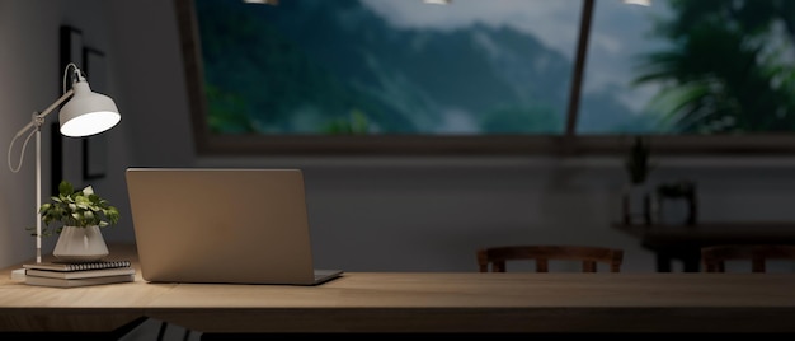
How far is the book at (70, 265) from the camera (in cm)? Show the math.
Opposite edges: (23, 267), (130, 265)
Actual size ≈ 29.4 cm
Apparent size = sqrt((130 - 23)^2 + (267 - 265)^2) = 107 px
Focal length ≈ 1160 px
Distance = focal length * actual size / apparent size = 1160 * 29.4 / 107 = 318.7 cm
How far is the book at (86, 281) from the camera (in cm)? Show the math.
Opposite edges: (23, 282), (134, 280)
Actual size ≈ 30.0 cm
Apparent size = sqrt((134 - 23)^2 + (282 - 280)^2) = 111 px
Distance = focal length * actual size / apparent size = 1160 * 30.0 / 111 = 313.5 cm
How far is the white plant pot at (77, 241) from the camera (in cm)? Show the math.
Opposite edges: (52, 252), (109, 251)
Actual size ≈ 15.8 cm
Apparent size = sqrt((109 - 52)^2 + (252 - 251)^2) = 57 px
Distance = focal length * actual size / apparent size = 1160 * 15.8 / 57 = 321.5 cm
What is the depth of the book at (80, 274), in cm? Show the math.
Opposite edges: (26, 275), (134, 272)
Actual size ≈ 29.4 cm
Apparent size = sqrt((134 - 26)^2 + (275 - 272)^2) = 108 px
Distance = focal length * actual size / apparent size = 1160 * 29.4 / 108 = 315.8 cm
